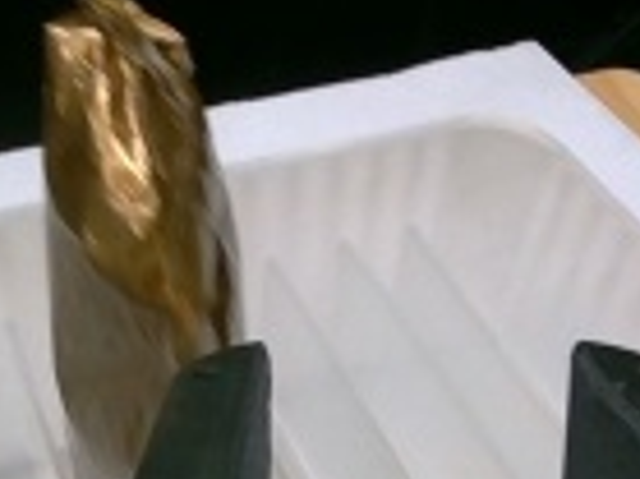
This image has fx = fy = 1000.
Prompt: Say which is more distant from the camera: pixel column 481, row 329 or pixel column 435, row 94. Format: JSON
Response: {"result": "pixel column 435, row 94"}

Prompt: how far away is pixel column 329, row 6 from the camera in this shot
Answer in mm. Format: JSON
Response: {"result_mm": 1350}

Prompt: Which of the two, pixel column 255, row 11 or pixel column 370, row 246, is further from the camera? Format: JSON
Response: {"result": "pixel column 255, row 11"}

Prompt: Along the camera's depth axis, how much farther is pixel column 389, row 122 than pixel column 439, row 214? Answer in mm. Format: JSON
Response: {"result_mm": 149}

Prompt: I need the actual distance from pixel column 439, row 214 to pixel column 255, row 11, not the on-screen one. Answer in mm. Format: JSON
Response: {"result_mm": 1041}

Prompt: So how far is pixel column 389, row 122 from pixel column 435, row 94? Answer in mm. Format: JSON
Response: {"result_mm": 35}

